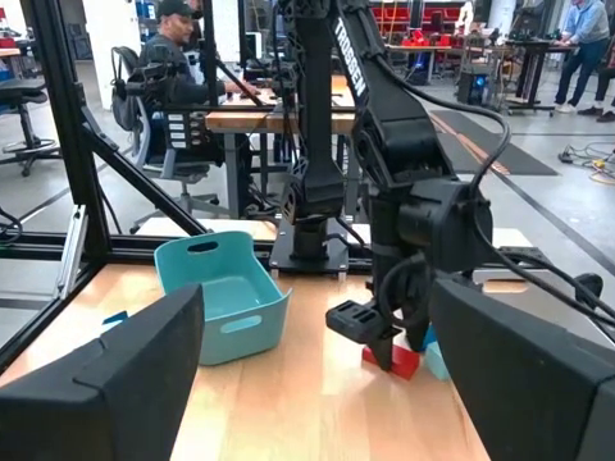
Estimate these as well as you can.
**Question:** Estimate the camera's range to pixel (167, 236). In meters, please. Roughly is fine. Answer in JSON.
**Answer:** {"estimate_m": 0.74}

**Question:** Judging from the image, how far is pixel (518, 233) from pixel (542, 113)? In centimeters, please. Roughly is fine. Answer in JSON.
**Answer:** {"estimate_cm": 554}

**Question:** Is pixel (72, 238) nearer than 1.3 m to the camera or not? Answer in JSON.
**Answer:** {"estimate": true}

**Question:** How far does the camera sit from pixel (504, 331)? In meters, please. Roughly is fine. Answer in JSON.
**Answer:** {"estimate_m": 0.08}

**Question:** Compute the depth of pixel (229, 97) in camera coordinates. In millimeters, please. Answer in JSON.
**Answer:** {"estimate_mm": 2108}

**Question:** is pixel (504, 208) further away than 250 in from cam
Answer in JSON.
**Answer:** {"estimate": false}

